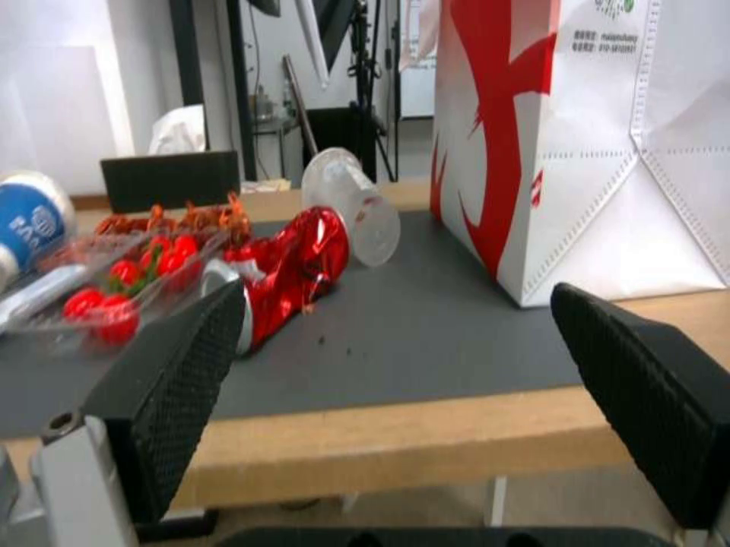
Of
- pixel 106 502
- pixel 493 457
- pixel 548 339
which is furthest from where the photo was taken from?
pixel 548 339

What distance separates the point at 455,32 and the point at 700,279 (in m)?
0.294

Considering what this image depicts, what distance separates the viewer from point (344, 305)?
339 millimetres

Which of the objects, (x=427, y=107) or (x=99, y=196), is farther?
(x=427, y=107)

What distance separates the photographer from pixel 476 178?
38.2 centimetres

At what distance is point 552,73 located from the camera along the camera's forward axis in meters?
0.265

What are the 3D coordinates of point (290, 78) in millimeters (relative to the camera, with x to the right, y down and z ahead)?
(-537, -1037, 2560)

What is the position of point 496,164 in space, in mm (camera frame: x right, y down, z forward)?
(118, -77, 338)

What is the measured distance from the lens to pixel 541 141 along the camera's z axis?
0.908ft

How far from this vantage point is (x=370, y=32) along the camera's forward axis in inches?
87.85

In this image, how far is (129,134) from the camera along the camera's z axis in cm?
78.8

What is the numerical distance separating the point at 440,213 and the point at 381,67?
2220 millimetres

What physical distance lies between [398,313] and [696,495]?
0.818 ft

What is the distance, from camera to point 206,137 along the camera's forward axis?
30.91 inches

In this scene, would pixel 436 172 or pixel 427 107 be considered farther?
pixel 427 107

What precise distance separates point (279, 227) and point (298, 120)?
2.189m

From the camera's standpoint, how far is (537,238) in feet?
0.972

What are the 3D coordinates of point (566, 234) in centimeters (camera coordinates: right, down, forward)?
(16.1, -2.6, 29.8)

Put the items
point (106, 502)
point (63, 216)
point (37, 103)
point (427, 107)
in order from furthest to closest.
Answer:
point (427, 107) > point (37, 103) > point (63, 216) > point (106, 502)

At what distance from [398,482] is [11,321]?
0.344 metres

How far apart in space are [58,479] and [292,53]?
287.9 centimetres

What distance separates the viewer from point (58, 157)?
740 millimetres

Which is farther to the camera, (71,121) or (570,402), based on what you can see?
(71,121)
